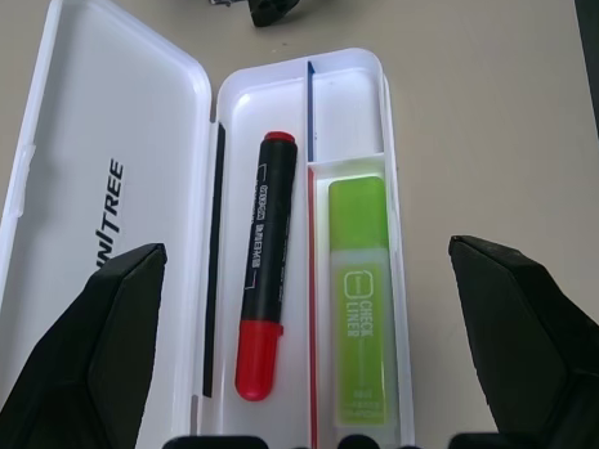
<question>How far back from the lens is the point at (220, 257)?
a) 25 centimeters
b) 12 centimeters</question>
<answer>a</answer>
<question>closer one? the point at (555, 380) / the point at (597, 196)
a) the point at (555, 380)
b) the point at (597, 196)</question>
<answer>a</answer>
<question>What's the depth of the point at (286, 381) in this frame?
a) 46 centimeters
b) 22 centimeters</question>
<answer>b</answer>
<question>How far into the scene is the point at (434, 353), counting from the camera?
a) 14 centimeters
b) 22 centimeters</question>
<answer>b</answer>
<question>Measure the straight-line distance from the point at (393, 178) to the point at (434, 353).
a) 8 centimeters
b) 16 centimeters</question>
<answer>a</answer>
